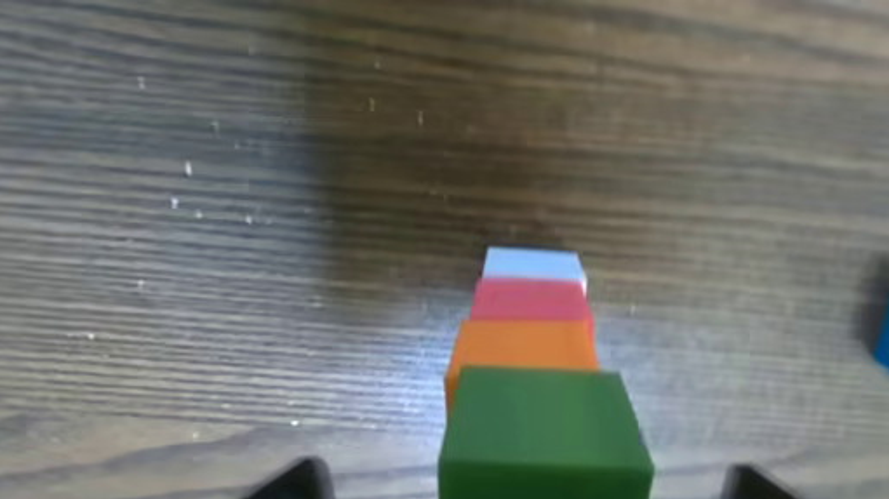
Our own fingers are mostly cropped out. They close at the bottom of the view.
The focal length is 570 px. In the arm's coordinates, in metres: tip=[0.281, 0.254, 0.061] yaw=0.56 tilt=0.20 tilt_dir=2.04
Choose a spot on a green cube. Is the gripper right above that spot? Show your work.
Green cube: pixel (545, 461)
Where the gripper would land: (526, 493)
Error right in the image ~ 0.001 m
Error up in the image ~ 0.023 m
Image right, in the arm's axes = (cos(yaw), sin(yaw)) = (cos(0.56), sin(0.56)) = (0.847, 0.531)
Image up, in the arm's axes = (-sin(yaw), cos(yaw)) = (-0.531, 0.847)
Move = error right * image right + error up * image up = 0.001 * (0.847, 0.531) + 0.023 * (-0.531, 0.847) = (-0.011, 0.020) m
Target = tip + move = (0.281, 0.254) + (-0.011, 0.020) = (0.270, 0.274) m
Distance to move = sqrt((-0.011)**2 + 0.020**2) = 0.023 m
Lined up (within 0.02 m)? 0.023 >= 0.02, so no
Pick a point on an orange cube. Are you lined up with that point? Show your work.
Orange cube: pixel (498, 345)
Where the gripper would land: (526, 493)
Error right in the image ~ -0.006 m
Error up in the image ~ 0.025 m
Image right, in the arm's axes = (cos(yaw), sin(yaw)) = (cos(0.56), sin(0.56)) = (0.847, 0.531)
Image up, in the arm's axes = (-sin(yaw), cos(yaw)) = (-0.531, 0.847)
Move = error right * image right + error up * image up = -0.006 * (0.847, 0.531) + 0.025 * (-0.531, 0.847) = (-0.018, 0.018) m
Target = tip + move = (0.281, 0.254) + (-0.018, 0.018) = (0.263, 0.272) m
Distance to move = sqrt((-0.018)**2 + 0.018**2) = 0.025 m
Lined up (within 0.02 m)? 0.025 >= 0.02, so no
